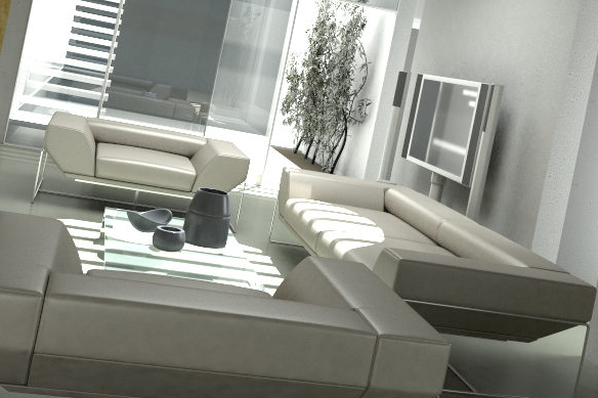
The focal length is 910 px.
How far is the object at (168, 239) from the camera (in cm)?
494.9
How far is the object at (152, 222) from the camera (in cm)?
529.5
